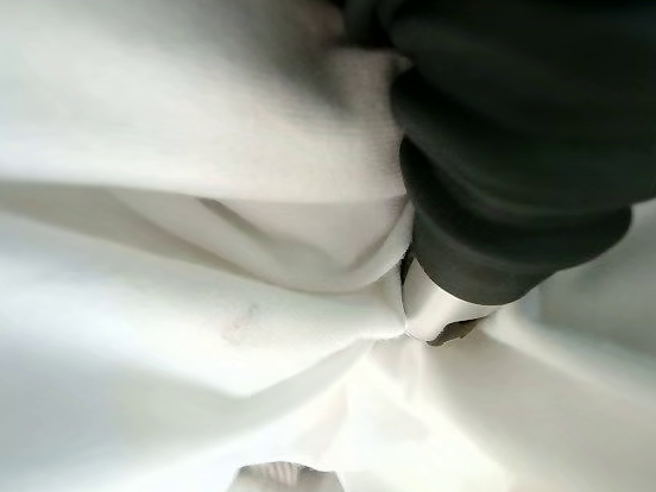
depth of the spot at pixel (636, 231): 92 millimeters
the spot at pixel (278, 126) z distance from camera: 64 millimeters
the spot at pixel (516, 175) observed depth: 52 millimeters
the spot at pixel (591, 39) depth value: 42 millimeters
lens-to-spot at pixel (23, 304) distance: 71 millimeters
